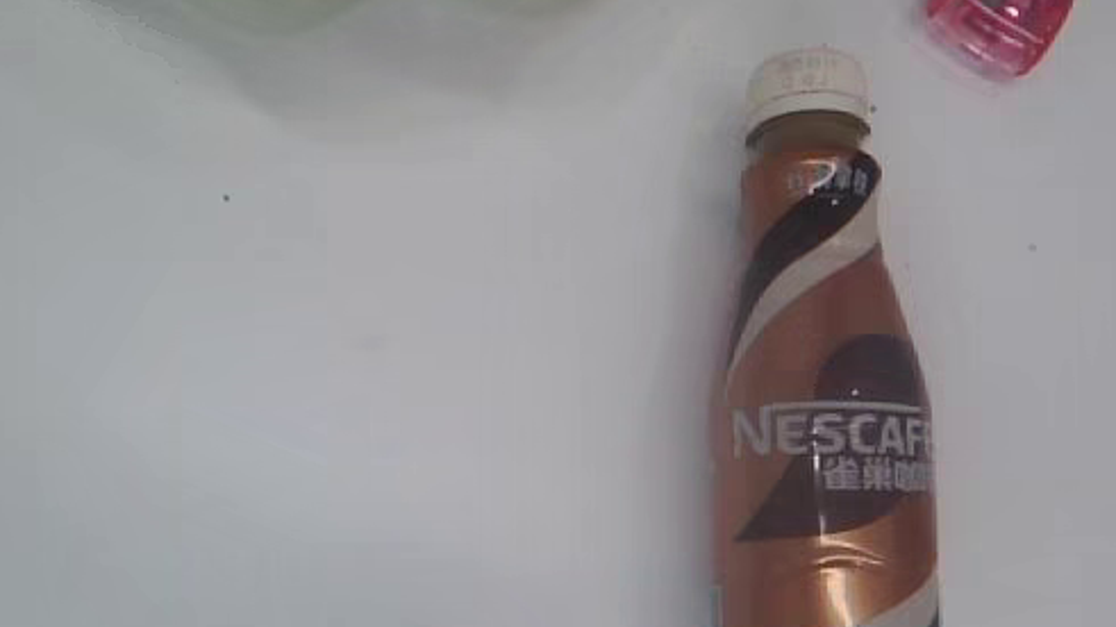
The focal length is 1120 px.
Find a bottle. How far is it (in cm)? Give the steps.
Location: (823, 412)
Edges: (719, 372), (916, 365)
Size in pixels = sqrt((916 - 719)^2 + (372 - 365)^2) = 197 px
Physical size: about 4.9 cm
Depth = focal length * physical size / size in pixels = 1120 * 4.9 / 197 = 27.9 cm
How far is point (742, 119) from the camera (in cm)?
32.8
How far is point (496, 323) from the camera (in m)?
0.312
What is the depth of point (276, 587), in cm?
29.7
